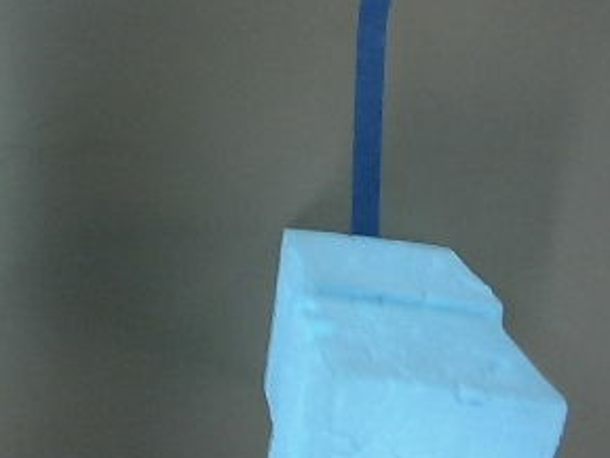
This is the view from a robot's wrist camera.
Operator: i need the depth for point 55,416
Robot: Point 55,416 lies at roughly 13.8 in from the camera.
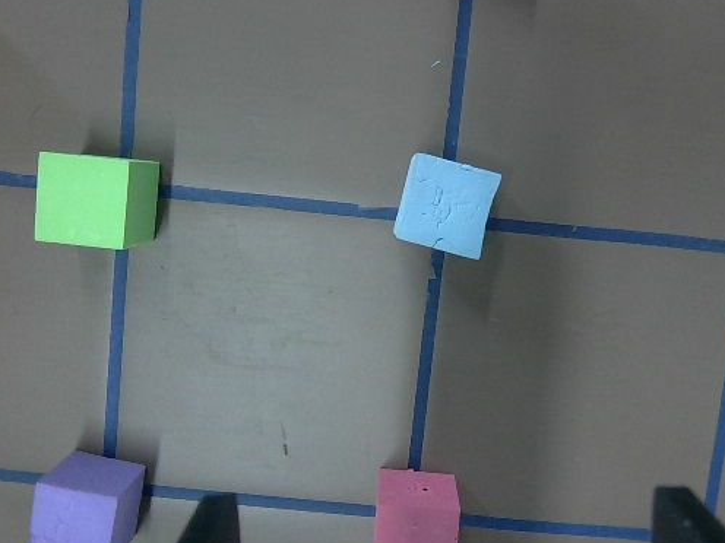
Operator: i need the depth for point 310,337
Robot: Point 310,337 lies at roughly 21.0 in from the camera.
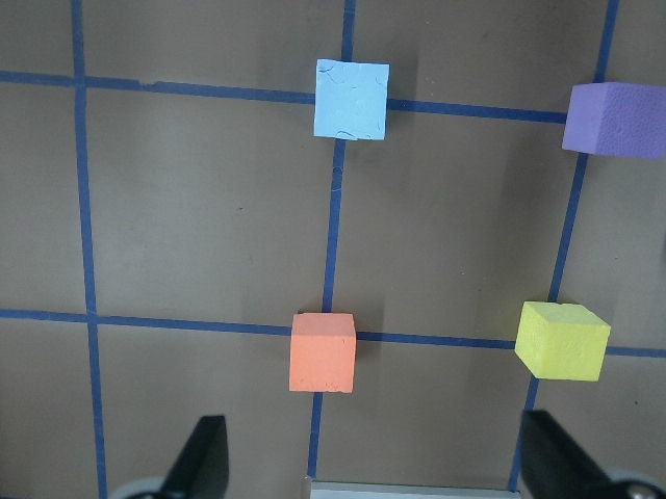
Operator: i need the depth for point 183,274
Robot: Point 183,274 lies at roughly 19.7 in from the camera.
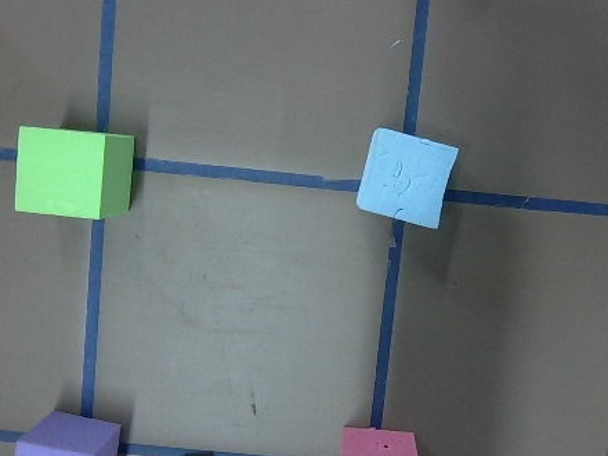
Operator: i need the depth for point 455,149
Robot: Point 455,149 lies at roughly 17.7 in from the camera.
